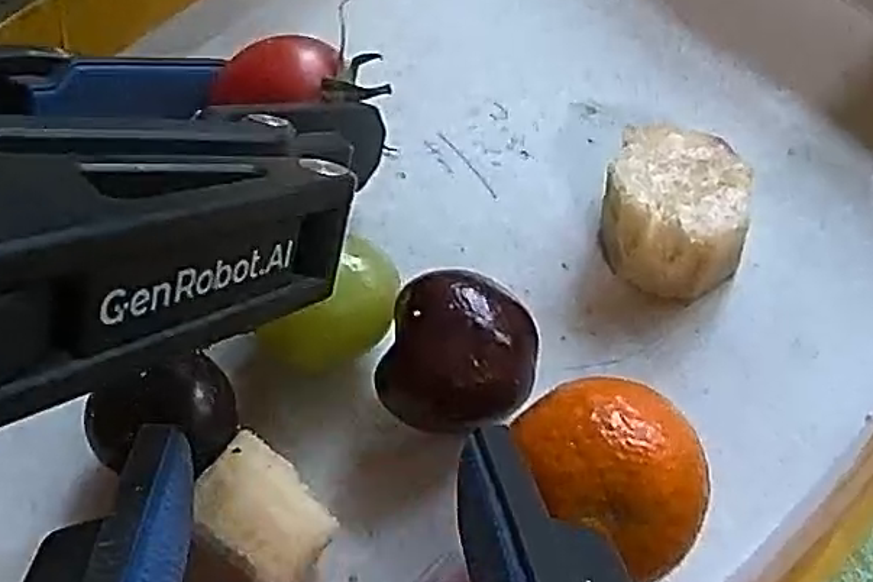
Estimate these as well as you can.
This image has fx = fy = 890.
Reading across the image the way English is read, which one comes later, the larger pale chunk at 676,210 or the small pale chunk at 261,519?

the larger pale chunk

From the camera's viewpoint, should the small pale chunk at 261,519 be moved left or right to close the sideways gap to the larger pale chunk at 676,210?

right

